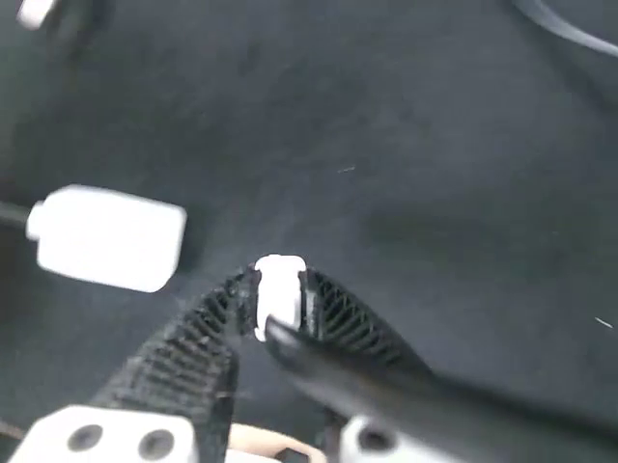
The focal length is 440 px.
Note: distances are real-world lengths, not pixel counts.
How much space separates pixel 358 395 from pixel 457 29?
14.6cm

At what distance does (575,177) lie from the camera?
18.3cm

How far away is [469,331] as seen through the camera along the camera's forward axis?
0.20 meters

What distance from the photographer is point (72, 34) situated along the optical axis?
0.16 m

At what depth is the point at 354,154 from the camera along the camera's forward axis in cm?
17.8

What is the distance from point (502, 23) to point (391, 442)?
0.16 metres

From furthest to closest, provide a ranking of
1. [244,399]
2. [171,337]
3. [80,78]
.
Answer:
[244,399] → [80,78] → [171,337]

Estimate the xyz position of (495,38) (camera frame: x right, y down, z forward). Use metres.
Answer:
(0.074, -0.072, 0.169)

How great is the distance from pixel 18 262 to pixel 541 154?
22.1 centimetres

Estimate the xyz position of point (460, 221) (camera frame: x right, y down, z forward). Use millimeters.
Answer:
(66, -2, 186)

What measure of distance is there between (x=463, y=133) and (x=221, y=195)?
0.10 m

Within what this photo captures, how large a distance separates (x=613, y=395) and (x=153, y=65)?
25.6 cm

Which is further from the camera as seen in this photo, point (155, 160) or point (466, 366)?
point (466, 366)

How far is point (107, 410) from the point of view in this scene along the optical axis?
8.0 cm

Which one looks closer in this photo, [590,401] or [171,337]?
[171,337]

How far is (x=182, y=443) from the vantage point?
7.3 cm

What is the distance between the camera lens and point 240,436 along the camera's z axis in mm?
207

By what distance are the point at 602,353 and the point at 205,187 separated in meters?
0.20

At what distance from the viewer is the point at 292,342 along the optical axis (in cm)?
9.7

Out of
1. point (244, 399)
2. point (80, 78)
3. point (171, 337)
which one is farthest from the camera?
point (244, 399)

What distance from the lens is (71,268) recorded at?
17.1 centimetres

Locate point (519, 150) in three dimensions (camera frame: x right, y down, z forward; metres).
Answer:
(0.088, -0.030, 0.180)
